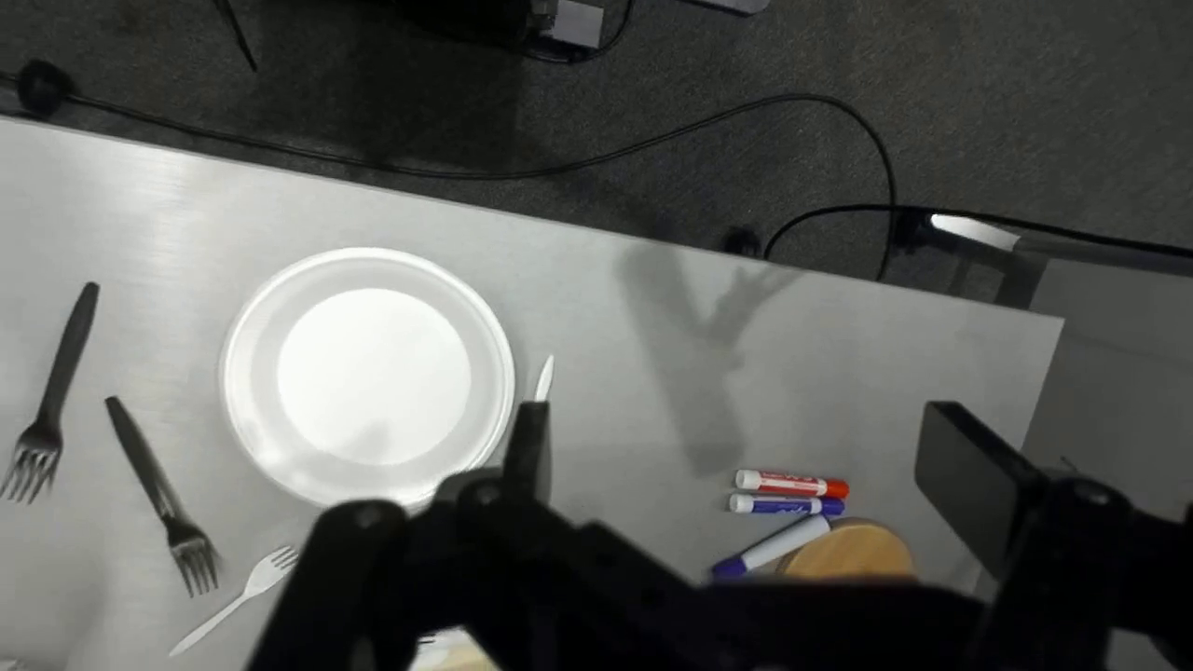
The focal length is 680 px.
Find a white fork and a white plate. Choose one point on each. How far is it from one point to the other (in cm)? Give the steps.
White fork: pixel (271, 569), depth ≈ 58.7 cm
White plate: pixel (366, 369), depth ≈ 56.3 cm
Difference in the image plane ≈ 19.5 cm
Depth difference = 58.7 - 56.3 = 2.4 cm
Straight-line distance = √(difference in the image plane² + depth difference²) = √(19.5² + 2.4²) = 19.6 cm
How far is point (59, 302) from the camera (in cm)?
50.6
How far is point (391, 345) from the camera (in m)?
0.562
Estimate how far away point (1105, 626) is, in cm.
8.0
